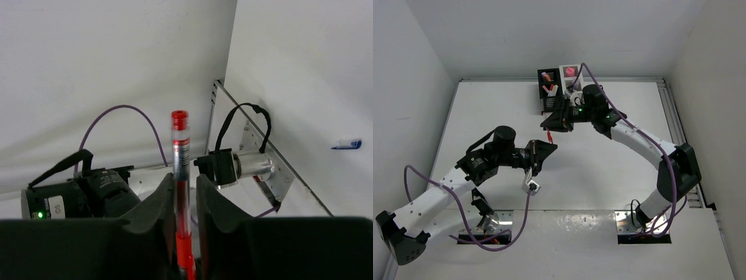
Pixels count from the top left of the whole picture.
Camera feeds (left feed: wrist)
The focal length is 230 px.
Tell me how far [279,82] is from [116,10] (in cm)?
44.3

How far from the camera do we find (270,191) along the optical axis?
54.6 centimetres

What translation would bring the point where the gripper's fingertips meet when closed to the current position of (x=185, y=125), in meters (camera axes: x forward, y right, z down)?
(-0.033, 0.000, -0.030)

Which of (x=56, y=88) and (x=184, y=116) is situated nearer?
(x=184, y=116)

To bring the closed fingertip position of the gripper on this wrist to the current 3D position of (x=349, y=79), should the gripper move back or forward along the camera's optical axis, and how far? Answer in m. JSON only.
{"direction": "forward", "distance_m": 0.171}

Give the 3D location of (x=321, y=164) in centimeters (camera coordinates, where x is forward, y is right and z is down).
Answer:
(39.3, 22.5, 3.7)

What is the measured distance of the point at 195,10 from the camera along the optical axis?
2.082 ft

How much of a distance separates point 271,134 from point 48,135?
67.9 cm

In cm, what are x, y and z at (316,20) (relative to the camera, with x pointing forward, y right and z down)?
(35.6, 19.7, -19.2)

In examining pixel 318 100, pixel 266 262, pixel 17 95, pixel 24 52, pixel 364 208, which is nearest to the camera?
pixel 266 262

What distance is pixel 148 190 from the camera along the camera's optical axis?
1.778 ft

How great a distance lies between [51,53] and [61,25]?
0.260 feet

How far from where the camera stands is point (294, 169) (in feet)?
1.501

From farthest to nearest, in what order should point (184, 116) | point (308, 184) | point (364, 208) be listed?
point (308, 184) > point (364, 208) > point (184, 116)

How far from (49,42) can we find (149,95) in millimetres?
304

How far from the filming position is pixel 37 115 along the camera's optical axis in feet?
2.252

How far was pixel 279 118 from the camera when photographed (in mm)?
482

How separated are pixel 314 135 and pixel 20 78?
0.722m

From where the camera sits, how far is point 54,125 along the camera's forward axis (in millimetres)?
722

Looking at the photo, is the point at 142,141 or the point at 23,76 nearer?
the point at 23,76

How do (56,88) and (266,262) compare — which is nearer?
(266,262)

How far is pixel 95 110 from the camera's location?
0.731 meters

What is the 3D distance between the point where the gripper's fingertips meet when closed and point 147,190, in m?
0.416

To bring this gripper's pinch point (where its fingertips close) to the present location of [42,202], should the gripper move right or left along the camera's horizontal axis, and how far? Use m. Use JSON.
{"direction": "left", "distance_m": 0.149}

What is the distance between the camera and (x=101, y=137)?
0.800 meters

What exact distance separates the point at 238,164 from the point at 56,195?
36.0cm

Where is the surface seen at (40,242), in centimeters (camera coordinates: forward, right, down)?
(3.2, -2.1, 1.4)
